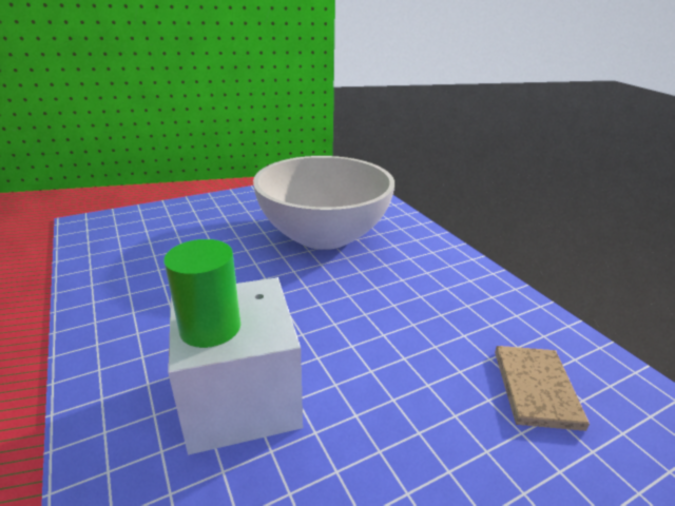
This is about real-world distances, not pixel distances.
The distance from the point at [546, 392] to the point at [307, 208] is 229 mm.
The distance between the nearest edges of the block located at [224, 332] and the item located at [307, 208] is 108 mm.
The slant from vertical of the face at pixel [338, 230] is 24°.
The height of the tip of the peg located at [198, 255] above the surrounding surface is 47 mm.
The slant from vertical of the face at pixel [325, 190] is 34°.
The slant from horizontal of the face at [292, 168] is 82°.
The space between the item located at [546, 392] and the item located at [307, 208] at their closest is 155 mm.
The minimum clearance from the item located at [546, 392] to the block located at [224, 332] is 131 mm.
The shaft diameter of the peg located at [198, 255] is 33 mm.
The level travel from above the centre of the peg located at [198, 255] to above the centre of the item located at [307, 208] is 234 mm.
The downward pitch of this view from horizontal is 31°.
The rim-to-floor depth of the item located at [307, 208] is 60 mm.
